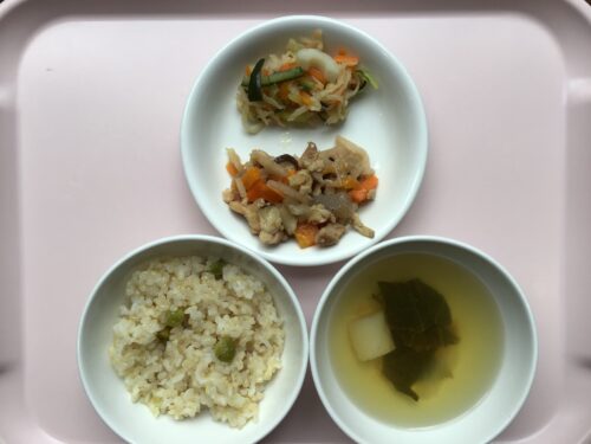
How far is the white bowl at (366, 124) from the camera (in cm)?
30.4
